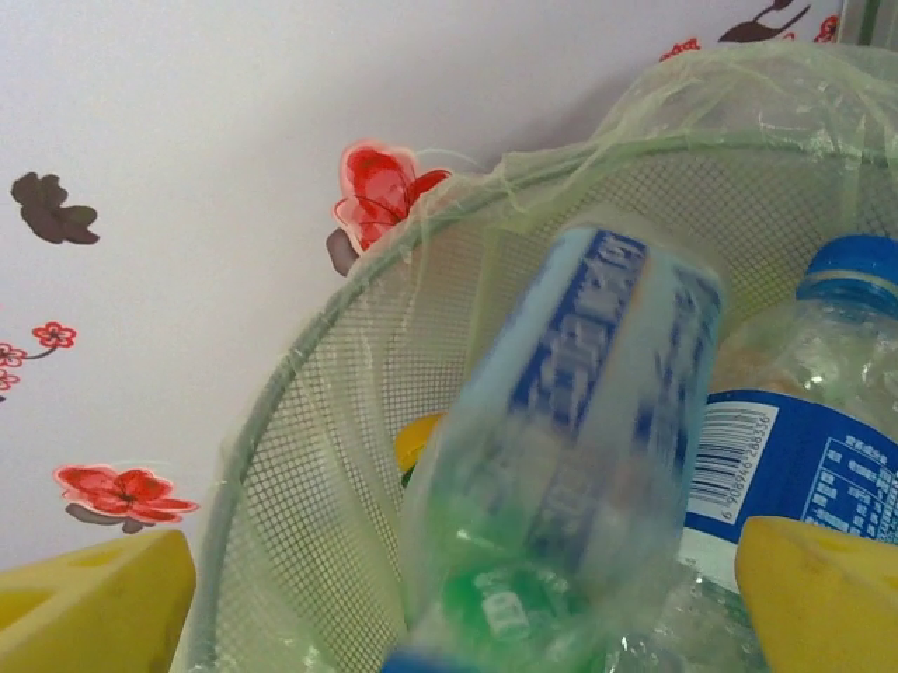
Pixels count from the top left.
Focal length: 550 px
What's the approach-axis offset to the bottle seen at x=800, y=433 from the fingertips?
[A] 1.1 inches
[B] 0.7 inches
[C] 0.4 inches
[D] 1.7 inches
Answer:
[D] 1.7 inches
Should the end effector go left or right so it's aligned with the bottle seen at x=800, y=433?
[A] left
[B] right
Answer:
[B] right
